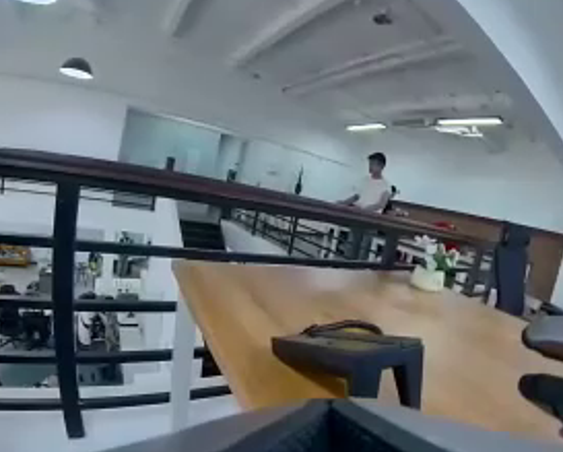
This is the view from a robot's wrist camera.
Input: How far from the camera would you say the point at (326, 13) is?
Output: 3.57 metres
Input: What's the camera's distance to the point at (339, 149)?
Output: 6.42 metres
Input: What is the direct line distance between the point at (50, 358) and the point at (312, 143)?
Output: 6.13 metres
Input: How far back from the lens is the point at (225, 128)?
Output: 5.98 metres
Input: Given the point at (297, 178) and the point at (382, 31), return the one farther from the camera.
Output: The point at (297, 178)
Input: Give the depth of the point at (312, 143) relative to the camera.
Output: 6.39 metres
